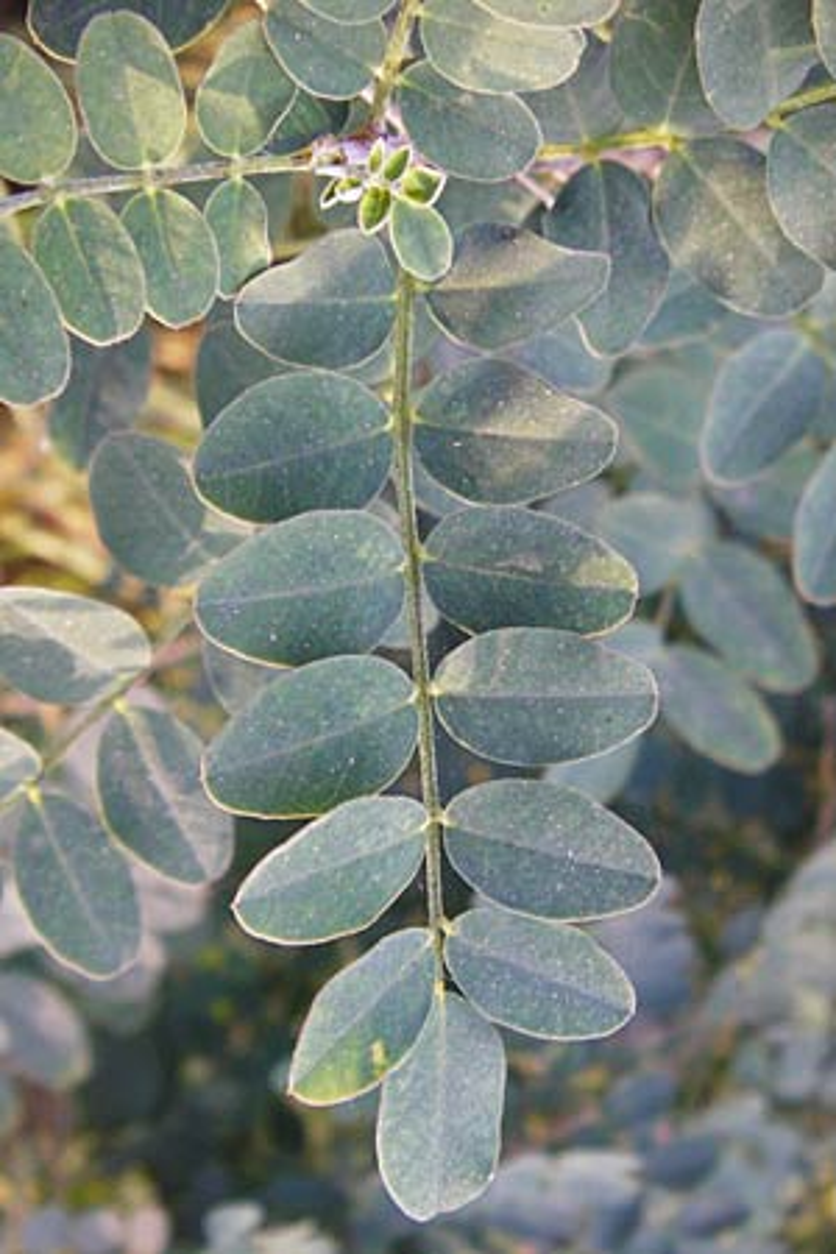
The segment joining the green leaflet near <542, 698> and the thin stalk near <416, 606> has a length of 0.7 inches.
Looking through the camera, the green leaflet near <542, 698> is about 11.5 inches away.
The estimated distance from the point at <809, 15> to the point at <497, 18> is 1.3 inches.
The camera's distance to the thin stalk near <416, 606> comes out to 11.8 inches.
